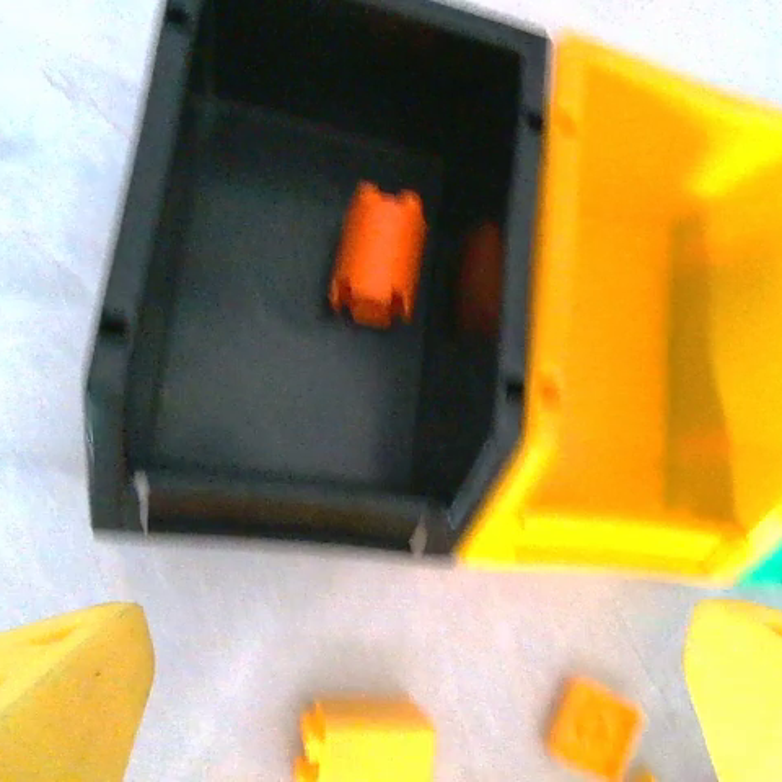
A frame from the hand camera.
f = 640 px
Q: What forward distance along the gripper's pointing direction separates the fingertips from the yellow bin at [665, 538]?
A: about 12.3 cm
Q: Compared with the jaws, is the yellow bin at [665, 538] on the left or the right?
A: right
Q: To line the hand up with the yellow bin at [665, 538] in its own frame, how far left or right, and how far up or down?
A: right 9.5 cm / down 8.2 cm
